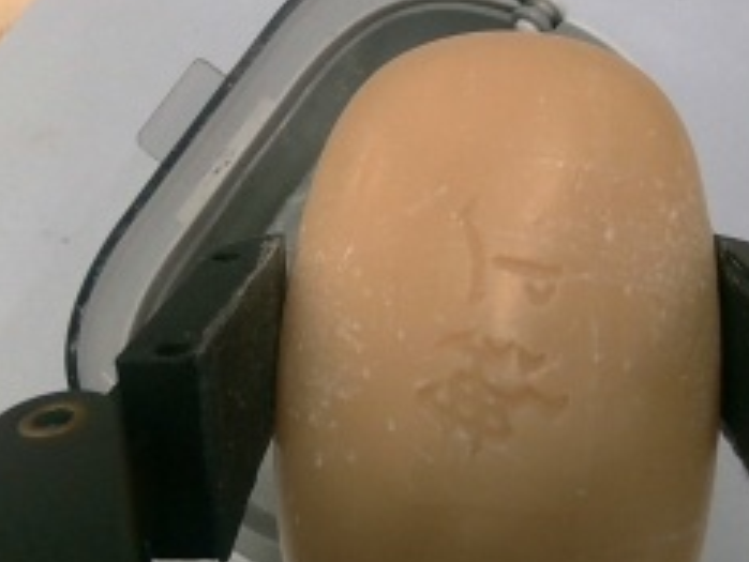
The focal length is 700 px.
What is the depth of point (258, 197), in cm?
15.7
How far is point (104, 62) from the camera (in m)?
0.199
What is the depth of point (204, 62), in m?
0.187
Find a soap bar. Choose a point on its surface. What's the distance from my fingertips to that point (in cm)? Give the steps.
Where the fingertips would meet: pixel (478, 272), depth ≈ 10.8 cm
Soap bar: pixel (496, 390), depth ≈ 7.8 cm
Ahead = object depth - fingertip depth = 7.8 - 10.8 = -3.0 cm
Right of the fingertips ≈ 0.1 cm
Down from the fingertips ≈ 1.5 cm
Distance = sqrt(ahead^2 + right^2 + down^2) = sqrt((-3.0)^2 + 0.1^2 + 1.5^2) = 3.4 cm
